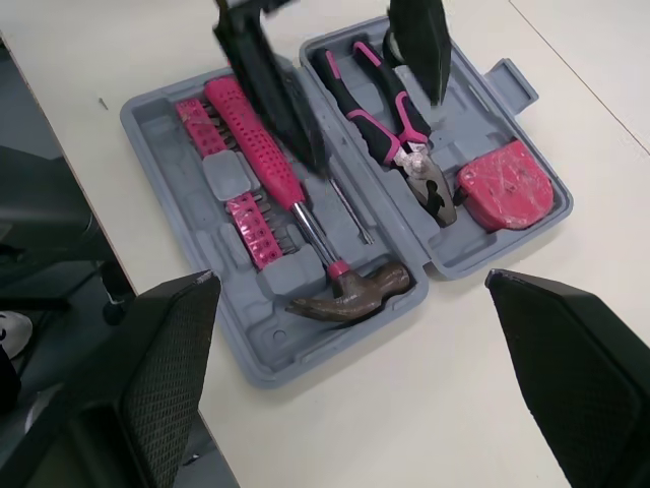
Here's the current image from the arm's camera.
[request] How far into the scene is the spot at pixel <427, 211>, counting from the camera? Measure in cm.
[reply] approximately 26.1 cm
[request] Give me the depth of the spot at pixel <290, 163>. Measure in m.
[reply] approximately 0.262 m
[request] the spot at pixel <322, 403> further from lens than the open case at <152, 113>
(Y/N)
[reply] N
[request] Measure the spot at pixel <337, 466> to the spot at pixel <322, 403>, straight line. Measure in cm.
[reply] approximately 3.4 cm
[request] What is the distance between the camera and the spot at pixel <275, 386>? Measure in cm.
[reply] approximately 20.6 cm
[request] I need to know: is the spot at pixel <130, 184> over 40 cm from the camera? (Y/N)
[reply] N
